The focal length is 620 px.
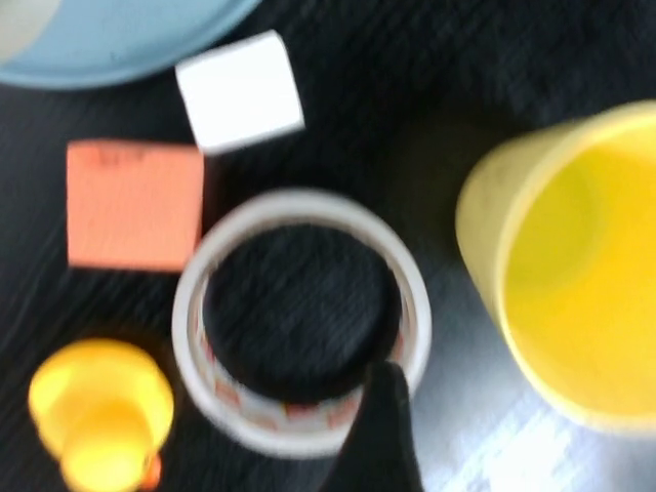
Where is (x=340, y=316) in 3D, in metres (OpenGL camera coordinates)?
(0.004, -0.024, -0.234)

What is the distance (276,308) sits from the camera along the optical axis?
0.23 m

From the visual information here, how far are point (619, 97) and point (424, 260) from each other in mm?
92

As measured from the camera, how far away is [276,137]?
0.22 m

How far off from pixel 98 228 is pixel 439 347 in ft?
0.42

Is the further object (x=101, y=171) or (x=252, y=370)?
(x=252, y=370)

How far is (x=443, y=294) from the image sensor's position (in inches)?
9.28

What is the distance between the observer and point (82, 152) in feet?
0.66

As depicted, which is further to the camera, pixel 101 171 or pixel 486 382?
pixel 486 382

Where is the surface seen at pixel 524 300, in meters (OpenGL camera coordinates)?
(0.071, -0.018, -0.231)

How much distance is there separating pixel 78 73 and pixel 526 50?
6.22 inches

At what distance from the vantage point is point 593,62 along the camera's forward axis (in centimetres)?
22.8

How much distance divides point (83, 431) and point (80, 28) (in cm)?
13.6

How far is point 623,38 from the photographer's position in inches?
8.96

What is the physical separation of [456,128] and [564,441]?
0.13m

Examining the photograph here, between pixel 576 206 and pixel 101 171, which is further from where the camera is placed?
pixel 576 206

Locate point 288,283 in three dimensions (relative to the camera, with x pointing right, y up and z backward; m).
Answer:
(-0.016, -0.012, -0.231)

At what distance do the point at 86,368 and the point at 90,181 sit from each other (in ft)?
0.22

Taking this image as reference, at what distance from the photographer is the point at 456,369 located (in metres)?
0.24

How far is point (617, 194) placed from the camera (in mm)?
220

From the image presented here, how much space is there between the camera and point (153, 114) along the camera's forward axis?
22.1 cm
